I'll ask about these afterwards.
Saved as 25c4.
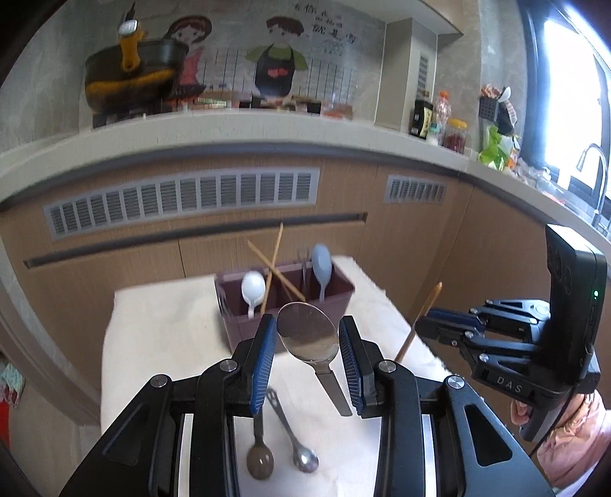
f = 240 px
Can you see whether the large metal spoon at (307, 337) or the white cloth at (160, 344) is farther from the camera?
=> The white cloth.
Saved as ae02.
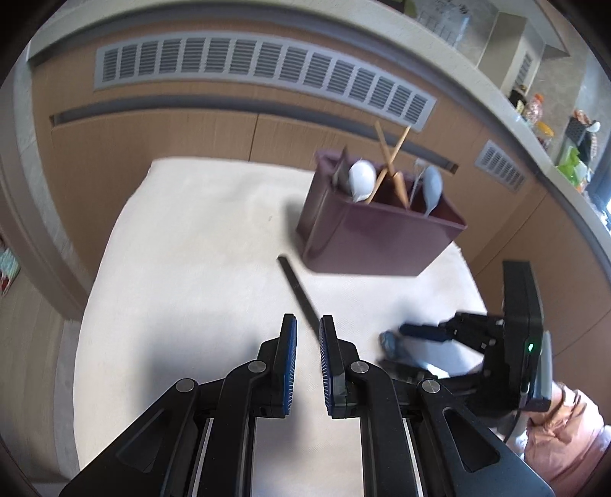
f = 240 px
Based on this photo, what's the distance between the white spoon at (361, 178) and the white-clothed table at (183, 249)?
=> Approx. 0.203 metres.
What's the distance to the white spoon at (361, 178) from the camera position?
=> Approx. 0.234 metres.
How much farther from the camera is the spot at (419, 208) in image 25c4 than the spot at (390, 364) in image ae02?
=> 0.444 metres.
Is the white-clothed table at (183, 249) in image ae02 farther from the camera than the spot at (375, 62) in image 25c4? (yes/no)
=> No.
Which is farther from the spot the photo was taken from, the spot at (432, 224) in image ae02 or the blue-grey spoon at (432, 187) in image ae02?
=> The blue-grey spoon at (432, 187) in image ae02.
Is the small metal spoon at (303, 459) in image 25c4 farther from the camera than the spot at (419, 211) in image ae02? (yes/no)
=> No.
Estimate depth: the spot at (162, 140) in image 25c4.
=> Approx. 0.282 metres.
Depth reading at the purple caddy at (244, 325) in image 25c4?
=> Approx. 0.268 metres.
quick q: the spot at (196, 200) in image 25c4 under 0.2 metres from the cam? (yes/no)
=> No.
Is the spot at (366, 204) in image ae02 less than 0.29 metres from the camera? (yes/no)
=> Yes.
